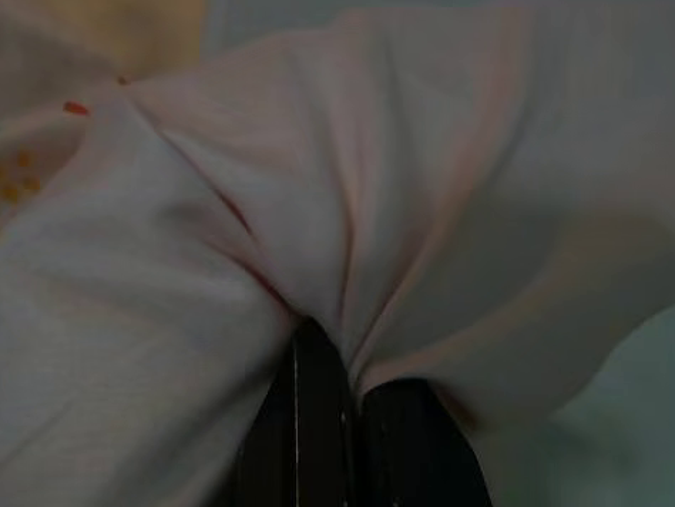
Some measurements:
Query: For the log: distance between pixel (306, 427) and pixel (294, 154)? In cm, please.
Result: 4.9 cm
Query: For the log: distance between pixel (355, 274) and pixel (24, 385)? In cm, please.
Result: 5.2 cm
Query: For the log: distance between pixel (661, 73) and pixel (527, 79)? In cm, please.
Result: 3.4 cm
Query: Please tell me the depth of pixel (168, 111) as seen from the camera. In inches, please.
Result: 4.7 in
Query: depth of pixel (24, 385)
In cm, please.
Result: 7.9 cm
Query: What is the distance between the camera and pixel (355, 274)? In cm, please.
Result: 9.4 cm
